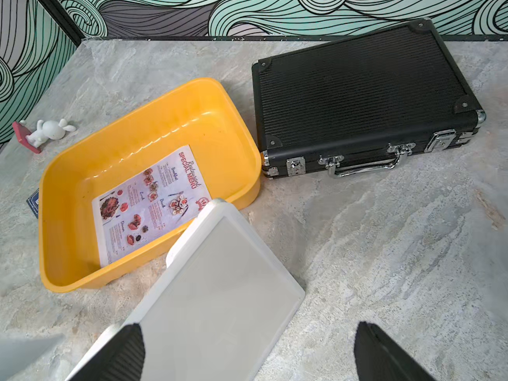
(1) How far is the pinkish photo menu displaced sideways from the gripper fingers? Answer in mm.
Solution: The left/right displacement of the pinkish photo menu relative to the tool tip is 162 millimeters to the left.
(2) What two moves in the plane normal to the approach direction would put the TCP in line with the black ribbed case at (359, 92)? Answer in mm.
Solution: To line the gripper up with the black ribbed case, it should move 171 millimeters to the right and 36 millimeters up.
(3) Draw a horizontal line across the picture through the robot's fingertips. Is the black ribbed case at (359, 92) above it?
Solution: Yes.
